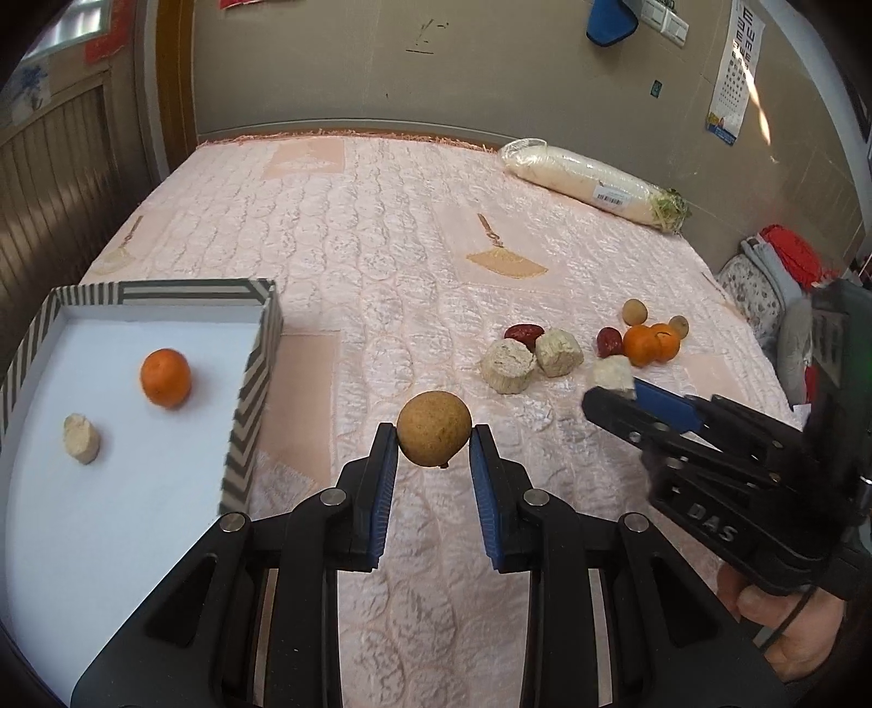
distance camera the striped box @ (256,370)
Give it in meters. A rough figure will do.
Roughly 0.15 m.

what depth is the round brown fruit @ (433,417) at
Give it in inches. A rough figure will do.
Roughly 4 in.

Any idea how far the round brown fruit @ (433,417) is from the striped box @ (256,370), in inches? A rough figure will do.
Roughly 4 in.

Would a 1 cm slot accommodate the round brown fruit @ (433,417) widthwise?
No.

